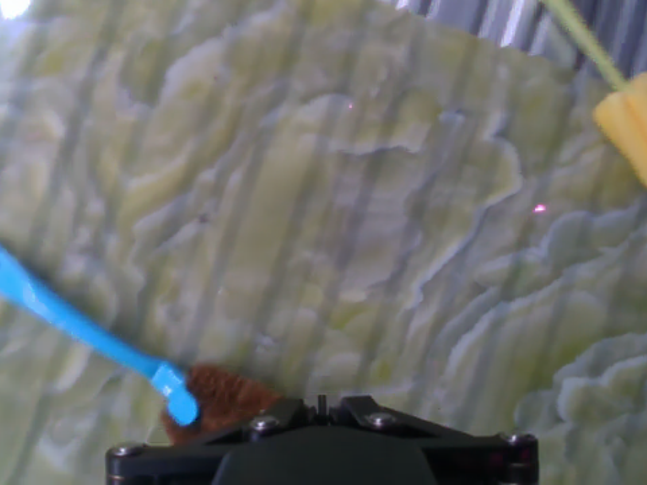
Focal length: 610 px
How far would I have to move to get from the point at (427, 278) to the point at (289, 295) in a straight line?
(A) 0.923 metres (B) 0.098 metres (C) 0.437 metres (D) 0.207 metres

(B)

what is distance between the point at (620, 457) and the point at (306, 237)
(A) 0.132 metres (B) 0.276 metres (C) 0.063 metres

(B)

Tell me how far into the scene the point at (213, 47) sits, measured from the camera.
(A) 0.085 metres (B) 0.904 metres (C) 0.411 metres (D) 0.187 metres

(C)

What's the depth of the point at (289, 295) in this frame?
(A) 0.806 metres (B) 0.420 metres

(B)

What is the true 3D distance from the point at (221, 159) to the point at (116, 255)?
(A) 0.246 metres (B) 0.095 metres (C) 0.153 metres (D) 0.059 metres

(B)

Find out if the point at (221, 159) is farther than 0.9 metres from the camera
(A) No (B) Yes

(A)

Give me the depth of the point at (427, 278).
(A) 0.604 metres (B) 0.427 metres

(B)

